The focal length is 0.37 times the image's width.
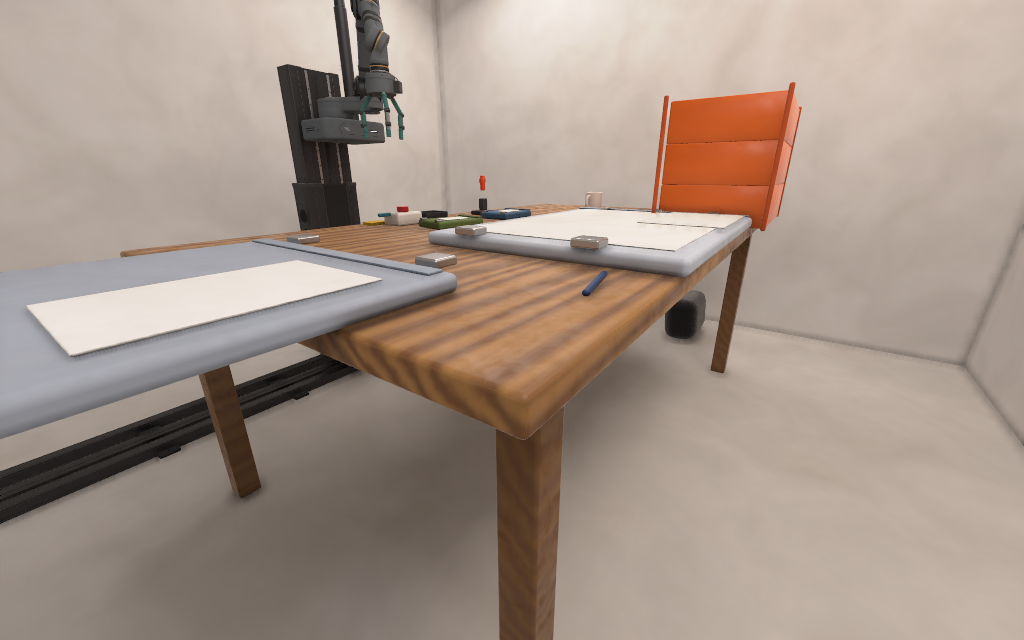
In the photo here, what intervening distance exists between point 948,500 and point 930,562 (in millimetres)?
320

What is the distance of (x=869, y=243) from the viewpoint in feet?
6.87

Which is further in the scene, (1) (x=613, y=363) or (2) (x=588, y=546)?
(1) (x=613, y=363)

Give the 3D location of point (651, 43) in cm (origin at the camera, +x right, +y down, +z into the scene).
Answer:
(83.0, -164.6, 240.9)

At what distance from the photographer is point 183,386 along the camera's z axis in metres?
1.84

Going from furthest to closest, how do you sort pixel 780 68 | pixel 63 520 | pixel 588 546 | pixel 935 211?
pixel 780 68, pixel 935 211, pixel 63 520, pixel 588 546

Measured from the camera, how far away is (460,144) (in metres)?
3.43

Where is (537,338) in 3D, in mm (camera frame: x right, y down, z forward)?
(28, 20, 437)

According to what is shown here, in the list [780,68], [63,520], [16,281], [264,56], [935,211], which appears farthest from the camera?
[264,56]

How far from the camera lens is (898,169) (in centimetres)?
195.7

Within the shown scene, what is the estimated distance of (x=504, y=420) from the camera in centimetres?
34.1

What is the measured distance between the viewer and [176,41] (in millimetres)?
2009

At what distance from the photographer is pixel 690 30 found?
2.28 metres

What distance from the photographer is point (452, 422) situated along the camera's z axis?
157.0 centimetres

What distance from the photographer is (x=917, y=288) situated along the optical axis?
203.5 centimetres

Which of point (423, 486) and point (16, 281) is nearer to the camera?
point (16, 281)

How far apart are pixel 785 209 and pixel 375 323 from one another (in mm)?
2527

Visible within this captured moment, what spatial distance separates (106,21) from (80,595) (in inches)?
90.73

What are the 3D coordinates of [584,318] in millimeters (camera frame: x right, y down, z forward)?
(89, -2, 497)

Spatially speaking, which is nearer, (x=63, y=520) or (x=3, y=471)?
(x=63, y=520)

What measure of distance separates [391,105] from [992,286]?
3660 mm

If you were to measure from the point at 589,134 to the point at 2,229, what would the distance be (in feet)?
9.85

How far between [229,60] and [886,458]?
11.380 feet
